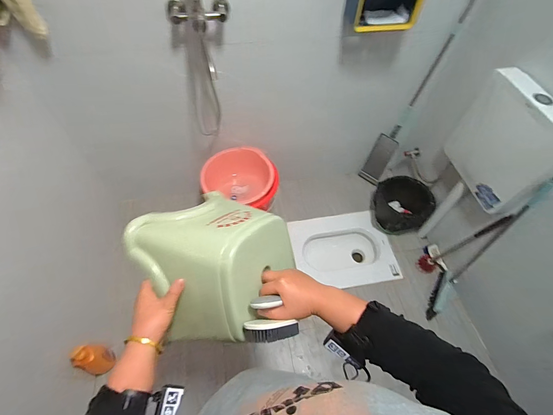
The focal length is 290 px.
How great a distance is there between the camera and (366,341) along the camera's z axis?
0.441m

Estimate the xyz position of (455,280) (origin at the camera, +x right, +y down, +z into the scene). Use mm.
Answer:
(857, 351, 1383)

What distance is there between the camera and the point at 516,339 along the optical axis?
3.746 feet

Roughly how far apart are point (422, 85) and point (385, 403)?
54.90 inches

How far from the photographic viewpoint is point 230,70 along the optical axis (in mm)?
1354

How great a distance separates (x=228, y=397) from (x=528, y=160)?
1.112m

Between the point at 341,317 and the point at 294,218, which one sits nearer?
the point at 341,317

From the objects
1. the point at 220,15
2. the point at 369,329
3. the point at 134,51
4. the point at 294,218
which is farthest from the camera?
the point at 294,218

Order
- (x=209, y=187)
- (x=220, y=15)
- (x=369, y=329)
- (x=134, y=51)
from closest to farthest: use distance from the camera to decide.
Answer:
(x=369, y=329) → (x=220, y=15) → (x=134, y=51) → (x=209, y=187)

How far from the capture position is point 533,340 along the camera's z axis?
3.574ft

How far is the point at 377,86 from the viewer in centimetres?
133.9

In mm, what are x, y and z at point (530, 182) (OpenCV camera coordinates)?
(830, -82, 940)

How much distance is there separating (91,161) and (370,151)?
135.9 cm

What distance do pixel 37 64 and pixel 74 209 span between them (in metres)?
0.522

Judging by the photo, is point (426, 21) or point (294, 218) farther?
point (294, 218)

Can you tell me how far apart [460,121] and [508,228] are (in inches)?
17.61

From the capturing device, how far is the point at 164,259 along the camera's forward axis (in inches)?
19.62

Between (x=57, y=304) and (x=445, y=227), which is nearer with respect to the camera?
(x=57, y=304)

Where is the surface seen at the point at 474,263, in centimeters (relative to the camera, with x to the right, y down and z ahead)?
(86.0, 24.4, 125.0)

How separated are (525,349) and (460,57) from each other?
1.178 meters

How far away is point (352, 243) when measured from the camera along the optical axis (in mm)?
1674

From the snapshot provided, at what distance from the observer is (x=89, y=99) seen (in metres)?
1.082

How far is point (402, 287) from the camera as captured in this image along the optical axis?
1.408m
